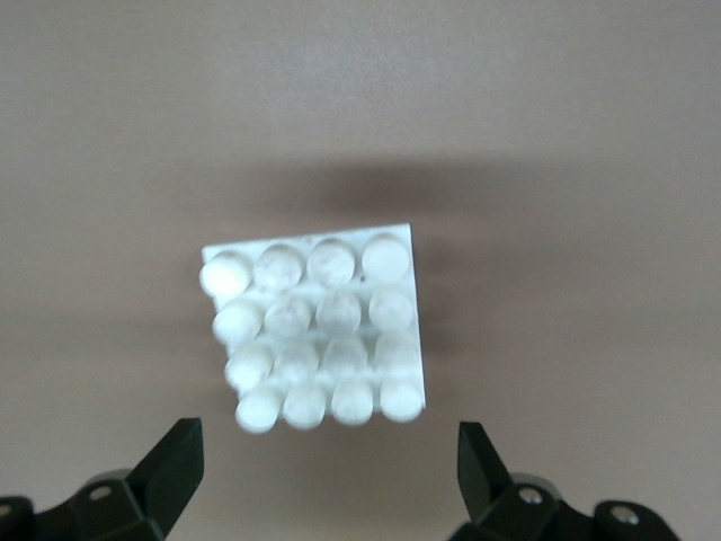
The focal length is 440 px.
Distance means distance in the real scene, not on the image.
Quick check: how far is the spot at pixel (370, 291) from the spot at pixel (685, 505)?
28.2 cm
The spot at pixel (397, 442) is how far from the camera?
30.8 cm
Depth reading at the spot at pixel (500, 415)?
29.8 cm
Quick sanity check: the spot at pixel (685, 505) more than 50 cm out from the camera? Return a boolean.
false
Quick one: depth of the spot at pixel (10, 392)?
30.9 cm
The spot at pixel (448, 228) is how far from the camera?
26.1 cm
